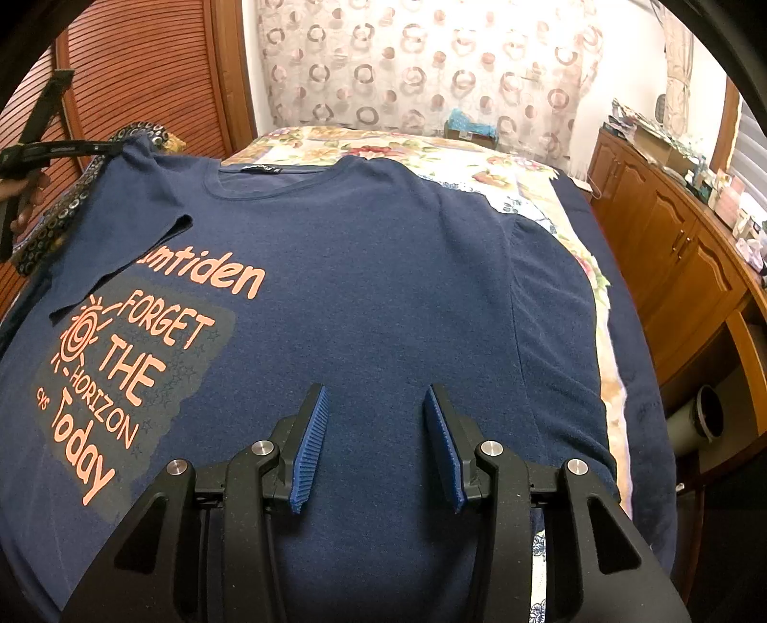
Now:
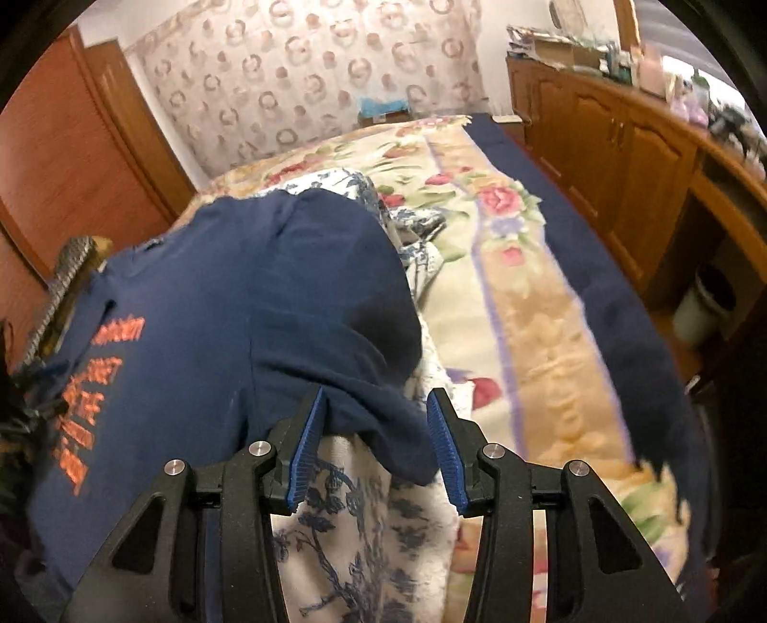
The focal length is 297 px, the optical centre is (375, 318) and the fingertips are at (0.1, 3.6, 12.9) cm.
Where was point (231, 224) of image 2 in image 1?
[410, 203]
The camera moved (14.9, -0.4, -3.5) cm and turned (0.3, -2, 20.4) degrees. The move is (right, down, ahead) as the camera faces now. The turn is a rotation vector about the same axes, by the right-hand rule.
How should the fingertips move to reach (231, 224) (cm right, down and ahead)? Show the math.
Match in image 1: (410, 203)
Lens distortion: too large to triangulate
Estimated depth ≈ 26.0 cm
Right of the camera ≈ -14.3 cm
Down from the camera ≈ -9.3 cm
From the fingertips = (right, down, depth) - fingertips = (-14.3, -9.3, 26.0) - (0.1, 3.6, 12.9) = (-14.4, -12.9, 13.1) cm
Between the fingers? no
